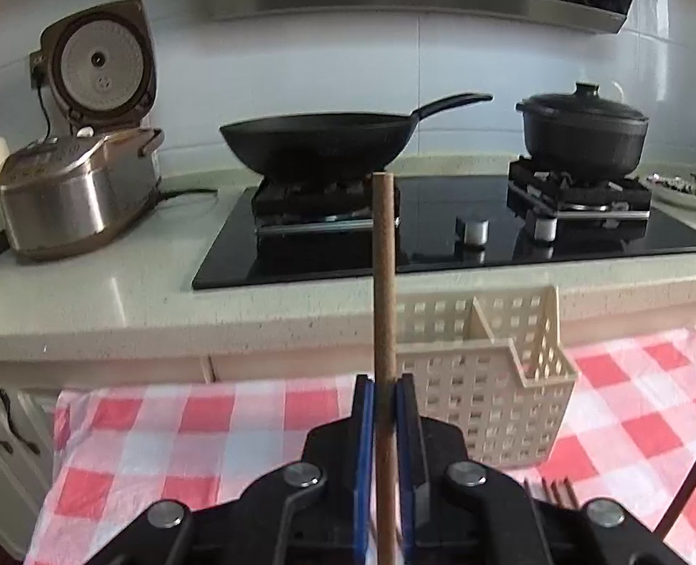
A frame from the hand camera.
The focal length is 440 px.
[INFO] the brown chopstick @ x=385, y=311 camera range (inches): 5
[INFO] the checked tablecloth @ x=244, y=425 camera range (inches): 17
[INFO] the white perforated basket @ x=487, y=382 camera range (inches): 12
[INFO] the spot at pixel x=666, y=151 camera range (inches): 39
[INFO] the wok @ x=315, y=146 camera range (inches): 22
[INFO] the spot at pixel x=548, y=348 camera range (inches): 14
